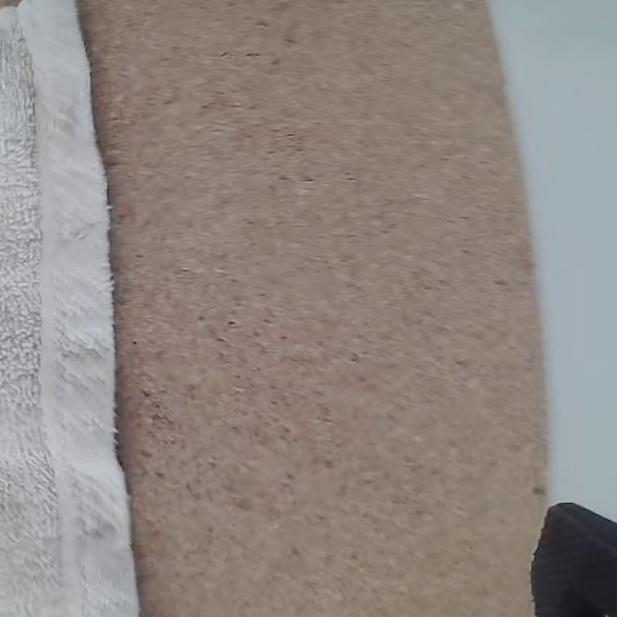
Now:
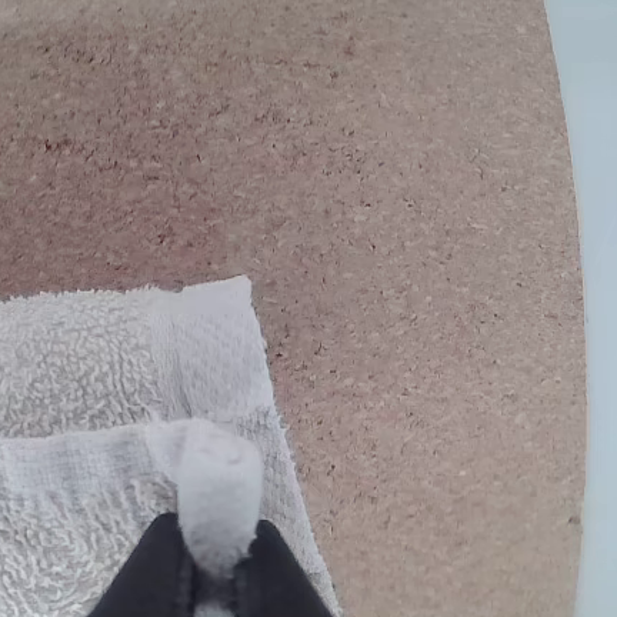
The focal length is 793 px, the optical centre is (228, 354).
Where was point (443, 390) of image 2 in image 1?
[392, 357]
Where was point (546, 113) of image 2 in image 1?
[487, 84]
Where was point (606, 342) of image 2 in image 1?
[562, 305]
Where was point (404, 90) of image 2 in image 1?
[342, 71]
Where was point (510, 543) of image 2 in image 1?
[473, 511]
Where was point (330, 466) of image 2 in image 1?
[284, 429]
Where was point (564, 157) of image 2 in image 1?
[508, 126]
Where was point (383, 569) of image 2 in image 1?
[341, 537]
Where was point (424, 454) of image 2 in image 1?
[376, 421]
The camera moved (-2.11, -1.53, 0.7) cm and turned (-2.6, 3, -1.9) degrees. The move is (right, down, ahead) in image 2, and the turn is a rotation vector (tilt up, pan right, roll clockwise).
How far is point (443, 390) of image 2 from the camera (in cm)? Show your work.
Match in image 1: (392, 357)
Lens distortion: too large to triangulate
Depth ≈ 18.0 cm
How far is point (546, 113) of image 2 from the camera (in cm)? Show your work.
Match in image 1: (487, 84)
Lens distortion: too large to triangulate
Depth ≈ 17.9 cm
